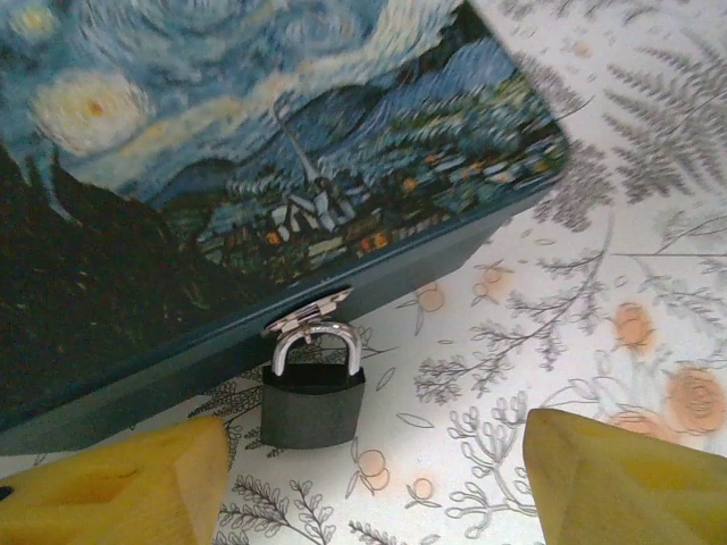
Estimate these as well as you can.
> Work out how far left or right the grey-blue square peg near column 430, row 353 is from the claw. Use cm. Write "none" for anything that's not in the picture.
none
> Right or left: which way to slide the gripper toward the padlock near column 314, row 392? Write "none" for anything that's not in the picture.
Left, that's it.
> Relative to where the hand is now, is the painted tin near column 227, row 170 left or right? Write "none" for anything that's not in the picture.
Left for the painted tin near column 227, row 170.
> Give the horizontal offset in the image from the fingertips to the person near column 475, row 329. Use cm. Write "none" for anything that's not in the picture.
none
